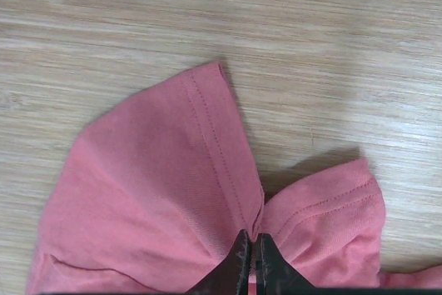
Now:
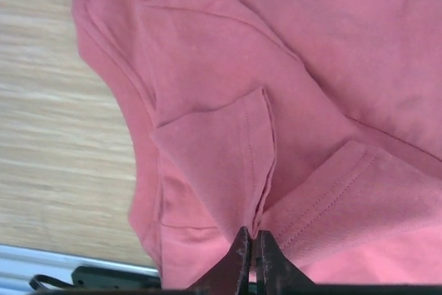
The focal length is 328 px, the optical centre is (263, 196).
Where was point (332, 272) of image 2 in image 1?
out of view
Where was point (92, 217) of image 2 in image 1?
out of view
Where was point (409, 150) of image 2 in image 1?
out of view
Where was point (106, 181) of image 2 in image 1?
out of view
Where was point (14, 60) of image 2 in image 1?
out of view
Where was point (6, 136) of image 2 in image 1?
out of view
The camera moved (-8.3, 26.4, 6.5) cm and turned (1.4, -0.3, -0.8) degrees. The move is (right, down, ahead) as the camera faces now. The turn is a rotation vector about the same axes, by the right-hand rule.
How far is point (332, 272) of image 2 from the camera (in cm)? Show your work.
Same point in image 1: out of view, so can't triangulate
Estimated depth ≈ 30.4 cm
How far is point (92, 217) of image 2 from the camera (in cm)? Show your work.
Same point in image 1: out of view, so can't triangulate
Estimated depth ≈ 31.2 cm
